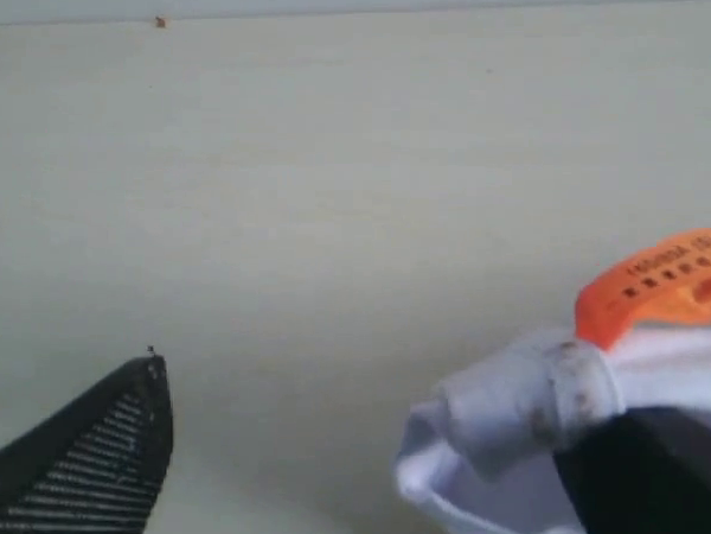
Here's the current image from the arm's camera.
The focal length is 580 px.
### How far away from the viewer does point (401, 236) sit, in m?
0.29 meters.

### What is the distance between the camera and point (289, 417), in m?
0.26 meters.

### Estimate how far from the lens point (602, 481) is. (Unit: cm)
10 centimeters.

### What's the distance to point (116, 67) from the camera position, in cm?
34 centimeters.

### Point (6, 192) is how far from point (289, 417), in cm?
20 centimeters.

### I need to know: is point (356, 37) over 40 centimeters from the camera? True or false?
False.

